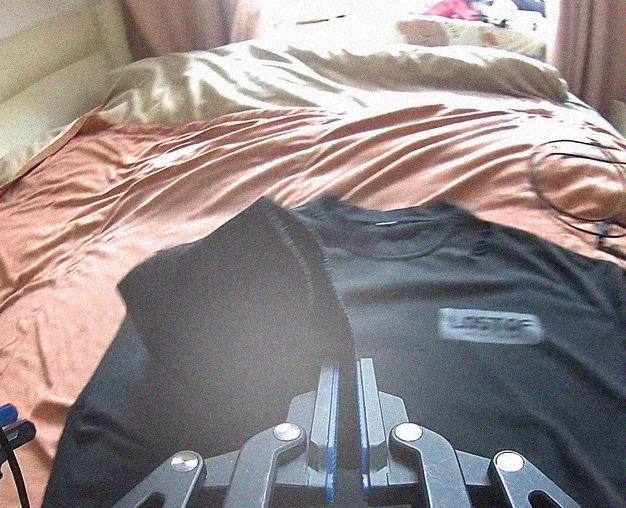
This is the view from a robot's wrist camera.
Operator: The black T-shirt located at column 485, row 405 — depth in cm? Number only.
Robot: 21.5
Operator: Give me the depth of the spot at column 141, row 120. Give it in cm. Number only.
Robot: 87.4
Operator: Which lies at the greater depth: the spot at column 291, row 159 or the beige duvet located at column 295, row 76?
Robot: beige duvet located at column 295, row 76
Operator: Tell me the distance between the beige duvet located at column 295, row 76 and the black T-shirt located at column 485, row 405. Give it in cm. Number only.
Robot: 91.0
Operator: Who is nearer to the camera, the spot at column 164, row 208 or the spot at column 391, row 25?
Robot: spot at column 164, row 208
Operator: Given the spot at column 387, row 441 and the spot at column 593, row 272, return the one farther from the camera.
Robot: spot at column 593, row 272
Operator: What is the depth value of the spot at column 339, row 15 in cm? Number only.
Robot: 118.3
